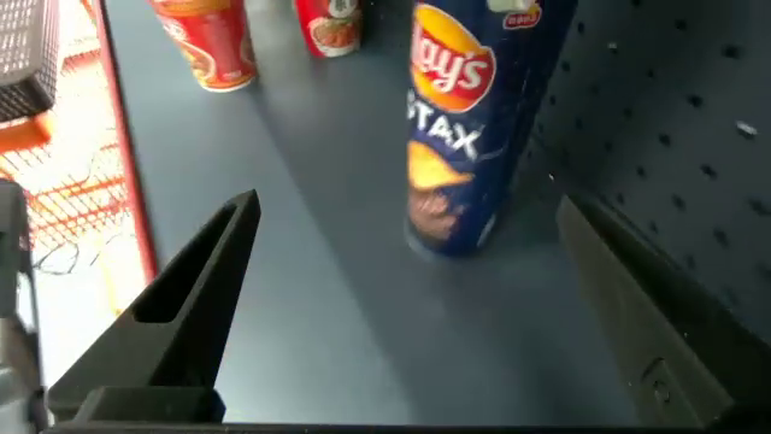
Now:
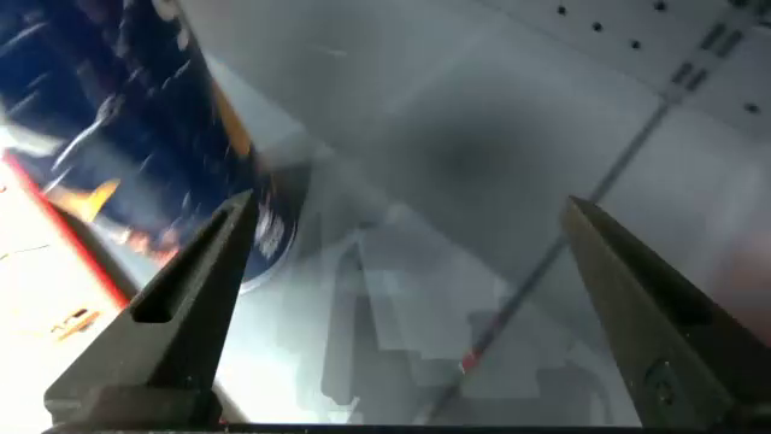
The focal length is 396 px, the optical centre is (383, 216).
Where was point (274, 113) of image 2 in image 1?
[346, 272]
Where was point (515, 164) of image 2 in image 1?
[532, 396]
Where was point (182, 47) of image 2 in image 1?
moved
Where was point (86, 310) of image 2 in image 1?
hidden
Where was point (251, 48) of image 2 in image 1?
[348, 201]
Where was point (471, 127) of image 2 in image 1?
[505, 344]
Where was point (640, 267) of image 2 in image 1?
on the gripper
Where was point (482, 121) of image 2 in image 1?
[517, 341]
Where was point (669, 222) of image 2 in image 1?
out of view
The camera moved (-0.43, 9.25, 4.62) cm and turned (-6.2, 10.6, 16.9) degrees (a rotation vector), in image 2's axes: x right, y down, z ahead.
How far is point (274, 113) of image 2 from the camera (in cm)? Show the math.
Same point in image 1: (346, 272)
Lens distortion: small
With the camera's turn undone = (346, 272) rotated by (6.2, -10.6, -16.9) degrees = (284, 250)
Disparity in y = 250 - 113 = 137 px
Pixels from centre = 250 - 216 = 34 px
Depth = (focal length × move down - pixels from centre × move ahead) / disparity = (396 × 9.25 - 34 × 4.62) / 137 = (3663 - 157.08) / 137 = 3505.92 / 137 = 25.6 cm
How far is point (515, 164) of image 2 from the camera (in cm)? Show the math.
Same point in image 1: (532, 396)
Lens distortion: small
With the camera's turn undone = (532, 396) rotated by (6.2, -10.6, -16.9) degrees = (485, 303)
Disparity in y = 303 - 164 = 139 px
Pixels from centre = 303 - 216 = 87 px
Depth = (focal length × move down - pixels from centre × move ahead) / disparity = (396 × 9.25 - 87 × 4.62) / 139 = (3663 - 401.94) / 139 = 3261.06 / 139 = 23.5 cm
